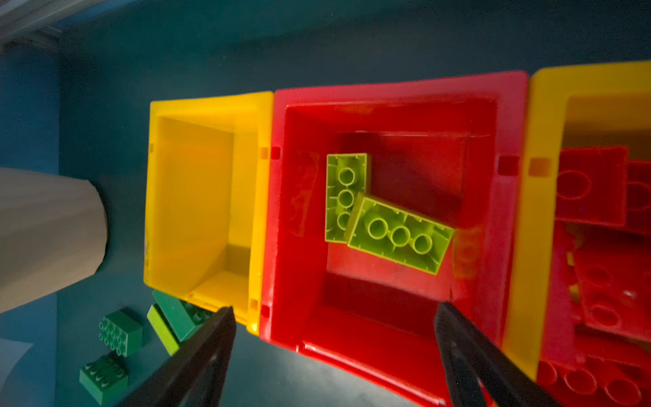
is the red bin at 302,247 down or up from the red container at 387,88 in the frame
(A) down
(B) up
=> A
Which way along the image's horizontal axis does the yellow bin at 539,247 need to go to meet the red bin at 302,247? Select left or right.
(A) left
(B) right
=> A
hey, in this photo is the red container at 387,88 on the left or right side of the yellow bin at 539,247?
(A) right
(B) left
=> B
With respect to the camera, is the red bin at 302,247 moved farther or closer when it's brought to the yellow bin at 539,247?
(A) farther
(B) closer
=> B
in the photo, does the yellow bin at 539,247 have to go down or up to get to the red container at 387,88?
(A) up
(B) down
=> A
